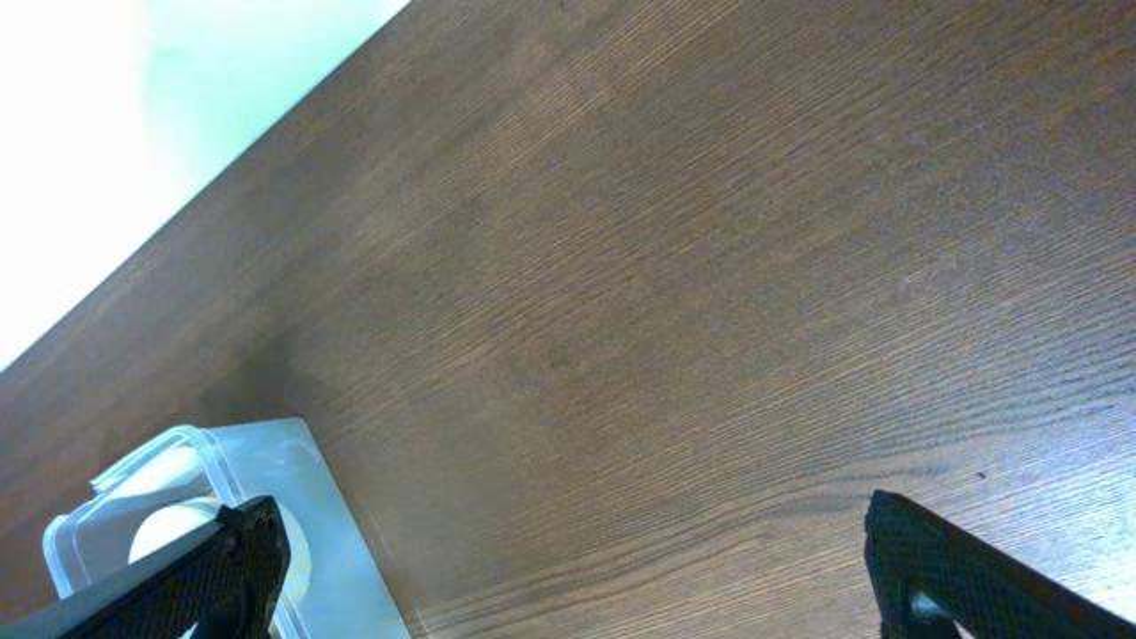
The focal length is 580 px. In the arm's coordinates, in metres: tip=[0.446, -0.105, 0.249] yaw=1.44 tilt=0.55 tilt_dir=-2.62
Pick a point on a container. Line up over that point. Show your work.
Container: pixel (210, 476)
Going straight down, the gripper lands at: (718, 377)
Offset right in the image ≈ -0.292 m
Offset up in the image ≈ -0.064 m
Image right, in the arm's axes = (cos(yaw), sin(yaw)) = (cos(1.44), sin(1.44)) = (0.130, 0.991)
Image up, in the arm's axes = (-sin(yaw), cos(yaw)) = (-0.991, 0.130)
Move = offset right × image right + offset up × image up = -0.292 × (0.130, 0.991) + (-0.064) × (-0.991, 0.130) = (0.025, -0.298) m
New position = tip + move = (0.446, -0.105) + (0.025, -0.298) = (0.471, -0.403) m
Distance to move = √(0.025² + (-0.298)²) = 0.299 m
Lined up to begin with (within 0.02 m)? 0.299 ≥ 0.02, so no
